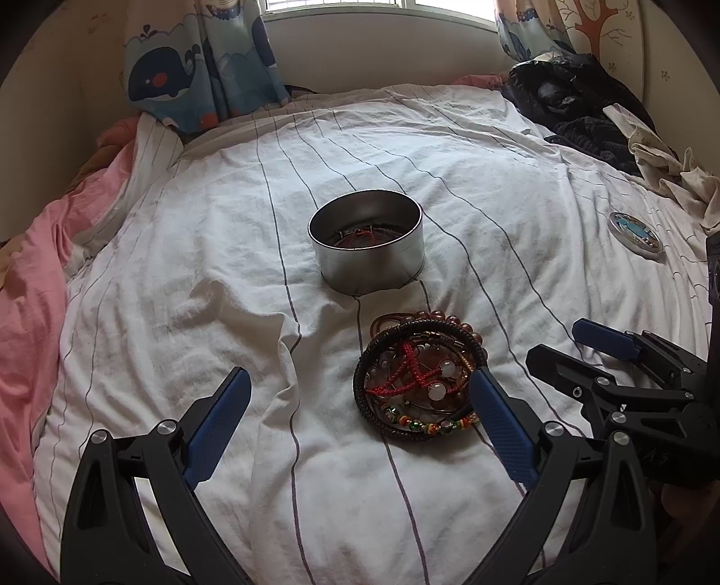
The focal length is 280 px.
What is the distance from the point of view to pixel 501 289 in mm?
207

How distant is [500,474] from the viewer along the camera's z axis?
4.20 inches

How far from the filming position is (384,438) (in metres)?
0.143

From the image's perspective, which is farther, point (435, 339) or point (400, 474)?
point (435, 339)

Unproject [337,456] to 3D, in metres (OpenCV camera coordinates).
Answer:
(-0.011, 0.089, 0.133)

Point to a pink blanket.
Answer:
(31, 288)

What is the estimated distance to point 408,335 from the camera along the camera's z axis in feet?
0.548

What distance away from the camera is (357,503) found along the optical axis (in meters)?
0.104

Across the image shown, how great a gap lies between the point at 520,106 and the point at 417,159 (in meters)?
0.569

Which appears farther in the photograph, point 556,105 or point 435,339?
point 556,105

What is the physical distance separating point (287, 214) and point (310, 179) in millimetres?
118

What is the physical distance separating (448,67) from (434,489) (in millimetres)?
1343

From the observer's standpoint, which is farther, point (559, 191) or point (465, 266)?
point (559, 191)

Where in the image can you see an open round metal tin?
(366,245)

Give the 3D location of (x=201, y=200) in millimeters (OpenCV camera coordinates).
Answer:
(-267, -159, 401)

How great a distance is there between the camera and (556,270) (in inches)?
8.43

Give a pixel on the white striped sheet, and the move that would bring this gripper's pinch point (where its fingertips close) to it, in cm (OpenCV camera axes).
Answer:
(202, 252), offset (-15.6, -7.6, 11.6)

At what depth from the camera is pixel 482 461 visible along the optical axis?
0.117 metres

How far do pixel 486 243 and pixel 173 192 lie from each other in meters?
0.581

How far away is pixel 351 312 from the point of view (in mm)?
203
